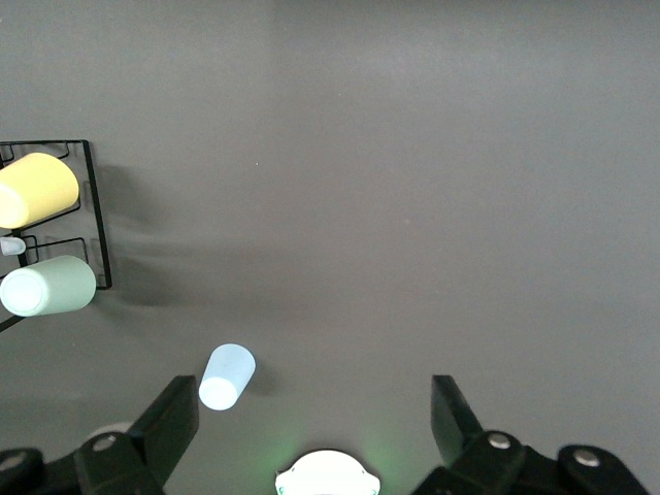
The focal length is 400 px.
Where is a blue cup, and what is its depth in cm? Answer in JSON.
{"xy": [228, 376], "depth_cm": 58.6}
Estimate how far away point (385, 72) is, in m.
0.530
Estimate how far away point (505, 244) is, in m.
0.598
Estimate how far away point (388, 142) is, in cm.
55.7
